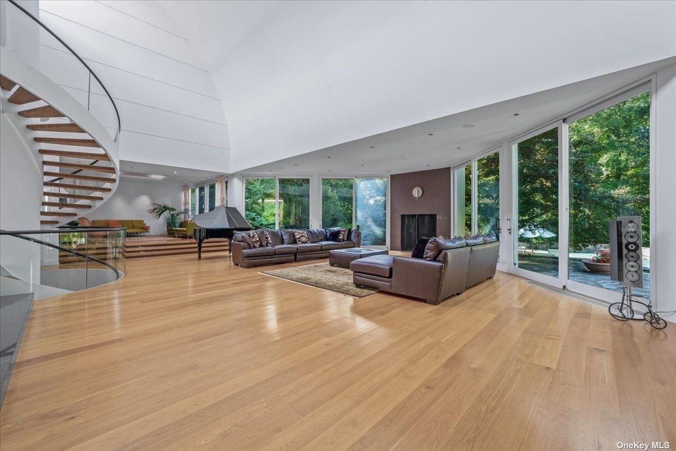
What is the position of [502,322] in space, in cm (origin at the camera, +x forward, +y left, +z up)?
(304, -174, -102)

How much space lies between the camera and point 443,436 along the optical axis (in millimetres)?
1431

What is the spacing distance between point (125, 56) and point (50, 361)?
7848 mm

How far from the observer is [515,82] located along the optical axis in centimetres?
358

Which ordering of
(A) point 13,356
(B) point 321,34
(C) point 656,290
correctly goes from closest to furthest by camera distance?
(A) point 13,356 < (C) point 656,290 < (B) point 321,34

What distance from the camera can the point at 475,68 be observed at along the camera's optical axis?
3.83 meters

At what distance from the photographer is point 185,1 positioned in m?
6.26

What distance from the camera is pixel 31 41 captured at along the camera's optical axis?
505cm

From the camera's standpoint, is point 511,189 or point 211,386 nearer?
point 211,386

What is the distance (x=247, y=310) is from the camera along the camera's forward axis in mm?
3385

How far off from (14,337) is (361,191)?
30.1 feet

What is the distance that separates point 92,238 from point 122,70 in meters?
5.04

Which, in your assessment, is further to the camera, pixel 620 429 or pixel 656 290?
pixel 656 290

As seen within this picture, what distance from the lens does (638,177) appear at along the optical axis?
3.47 metres

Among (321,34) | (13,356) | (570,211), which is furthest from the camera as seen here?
(321,34)

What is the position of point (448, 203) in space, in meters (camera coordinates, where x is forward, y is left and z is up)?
(8.87, -3.38, 0.68)

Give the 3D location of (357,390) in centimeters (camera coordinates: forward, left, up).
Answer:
(181, -13, -103)

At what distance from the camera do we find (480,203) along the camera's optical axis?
732 cm

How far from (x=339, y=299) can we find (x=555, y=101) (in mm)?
3937

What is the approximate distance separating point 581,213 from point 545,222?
722mm

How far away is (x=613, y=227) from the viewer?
3.20 m

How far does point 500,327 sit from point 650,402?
121 centimetres

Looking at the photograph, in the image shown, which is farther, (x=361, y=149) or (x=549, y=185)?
(x=361, y=149)
